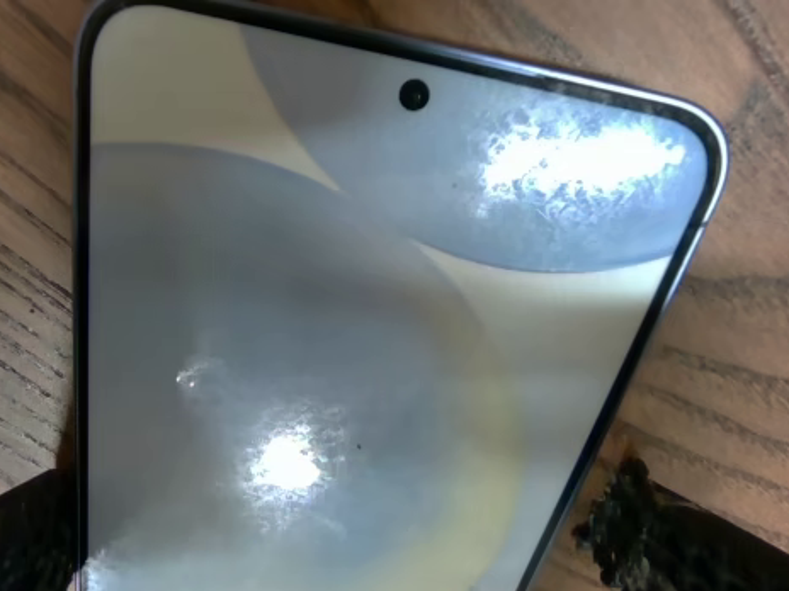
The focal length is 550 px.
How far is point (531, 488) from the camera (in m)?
0.093
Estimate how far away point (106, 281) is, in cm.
7.9
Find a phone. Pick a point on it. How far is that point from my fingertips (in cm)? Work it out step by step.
Where the fingertips would meet: at (348, 501), depth: about 9.5 cm
Phone: at (391, 213), depth: about 7.4 cm
Forward = object depth - fingertip depth = 7.4 - 9.5 = -2.1 cm
Right of the fingertips: about 0.6 cm
Down from the fingertips: about -4.6 cm
Distance = sqrt(forward^2 + right^2 + down^2) = sqrt((-2.1)^2 + 0.6^2 + (-4.6)^2) = 5.1 cm
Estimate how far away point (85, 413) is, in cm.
8.9
